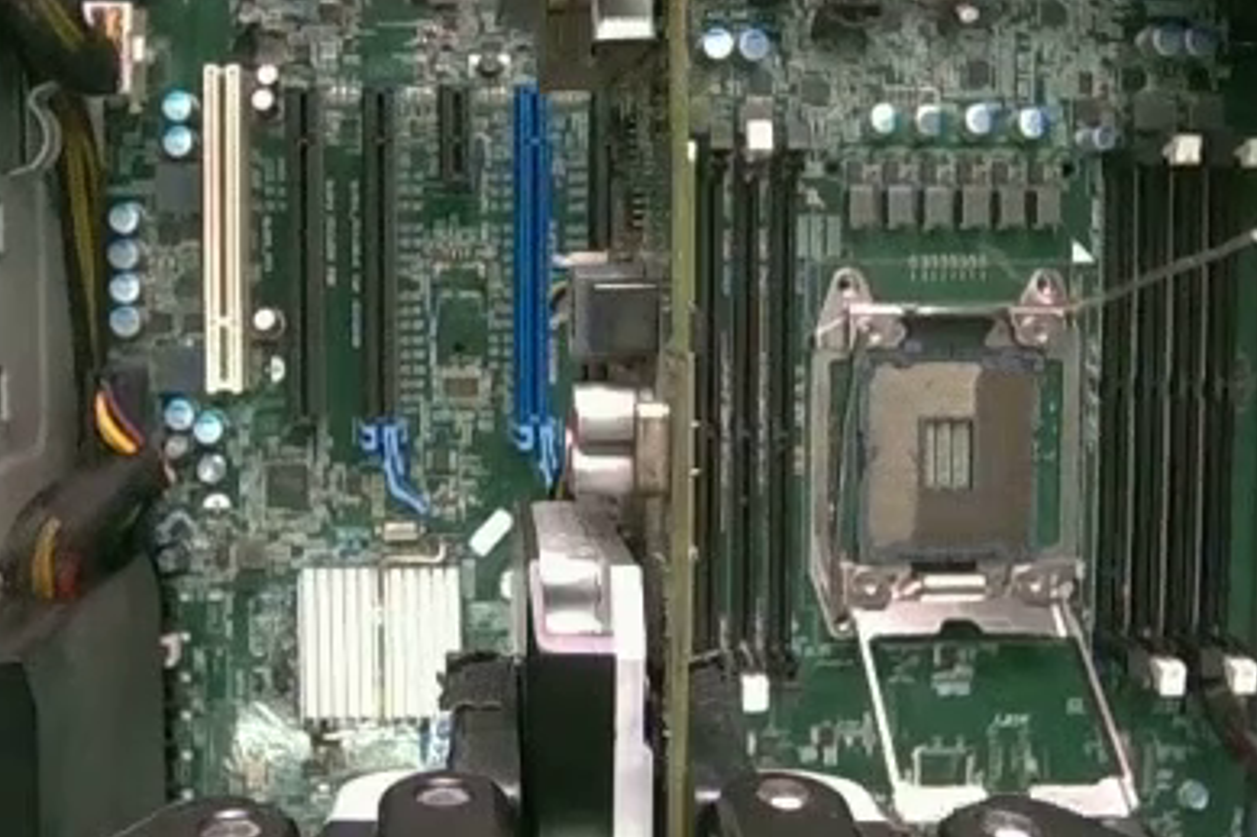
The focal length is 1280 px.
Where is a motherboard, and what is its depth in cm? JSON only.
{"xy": [971, 201], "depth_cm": 34.7}
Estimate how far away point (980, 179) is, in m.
0.353
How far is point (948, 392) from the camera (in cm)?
35.3
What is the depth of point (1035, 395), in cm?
35.4
